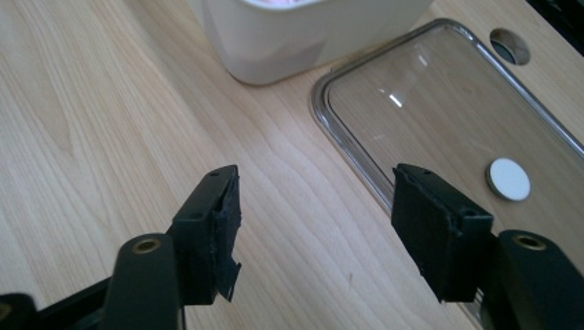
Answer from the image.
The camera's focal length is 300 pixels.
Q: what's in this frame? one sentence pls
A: Two black gripper jaws over a light wood-grain surface, with a clear rounded-corner tray or lid on the right, a small white disc on it, and part of a white container at the top.
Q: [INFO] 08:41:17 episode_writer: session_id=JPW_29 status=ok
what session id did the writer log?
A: The logged session id is JPW_29.
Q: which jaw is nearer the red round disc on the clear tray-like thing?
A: Disc is white, not red; right jaw.
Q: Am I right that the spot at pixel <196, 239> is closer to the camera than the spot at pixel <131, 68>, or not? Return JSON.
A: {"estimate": true}
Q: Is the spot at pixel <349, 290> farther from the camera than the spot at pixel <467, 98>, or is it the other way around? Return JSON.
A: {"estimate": "spot at pixel <467, 98>"}
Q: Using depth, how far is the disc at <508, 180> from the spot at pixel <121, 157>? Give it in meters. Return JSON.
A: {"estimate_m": 0.283}
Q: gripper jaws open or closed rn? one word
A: Open
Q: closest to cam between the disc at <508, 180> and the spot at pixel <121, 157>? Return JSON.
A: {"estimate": "spot at pixel <121, 157>"}
